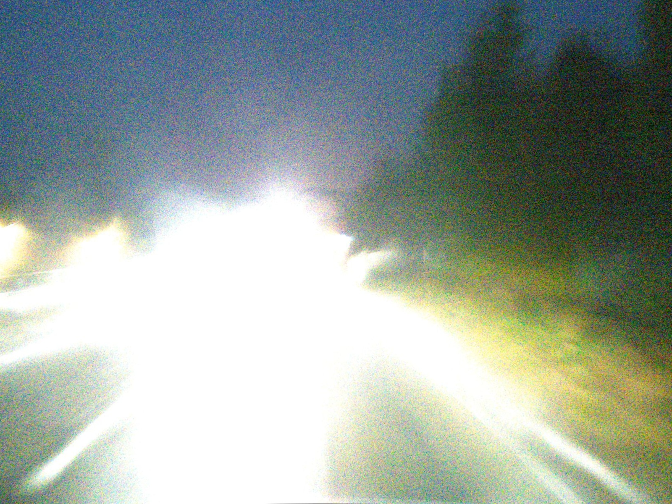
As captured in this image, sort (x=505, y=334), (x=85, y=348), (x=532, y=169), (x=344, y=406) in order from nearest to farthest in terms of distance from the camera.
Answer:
(x=344, y=406), (x=505, y=334), (x=85, y=348), (x=532, y=169)

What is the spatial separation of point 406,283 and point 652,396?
51.5ft

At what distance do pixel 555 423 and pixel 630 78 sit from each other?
24.3ft

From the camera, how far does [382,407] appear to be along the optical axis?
654 centimetres

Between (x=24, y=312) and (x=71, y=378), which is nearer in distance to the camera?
(x=71, y=378)

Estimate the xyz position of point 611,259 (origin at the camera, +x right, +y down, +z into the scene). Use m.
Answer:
(5.32, 0.14, 13.21)

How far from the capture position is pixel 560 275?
14.2 meters

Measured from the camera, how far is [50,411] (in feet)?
20.5

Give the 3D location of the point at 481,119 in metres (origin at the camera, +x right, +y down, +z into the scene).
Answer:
(4.45, -3.84, 20.80)

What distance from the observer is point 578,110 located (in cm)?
1384

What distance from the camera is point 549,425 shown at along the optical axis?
18.9 feet

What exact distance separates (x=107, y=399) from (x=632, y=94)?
29.4 feet

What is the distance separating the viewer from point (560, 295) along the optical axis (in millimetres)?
14316

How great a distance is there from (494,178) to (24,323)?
12280 mm

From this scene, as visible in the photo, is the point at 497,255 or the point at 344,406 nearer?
the point at 344,406

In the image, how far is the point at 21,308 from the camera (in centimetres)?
1540

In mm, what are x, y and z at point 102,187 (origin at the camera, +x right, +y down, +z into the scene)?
(-9273, -2450, 26711)

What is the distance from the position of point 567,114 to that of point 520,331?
633 centimetres

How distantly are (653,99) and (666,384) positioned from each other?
5081mm

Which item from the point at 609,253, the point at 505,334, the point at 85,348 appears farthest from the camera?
the point at 609,253

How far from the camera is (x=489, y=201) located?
19.7 m

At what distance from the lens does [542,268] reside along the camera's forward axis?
607 inches

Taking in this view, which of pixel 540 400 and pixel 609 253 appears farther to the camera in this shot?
pixel 609 253
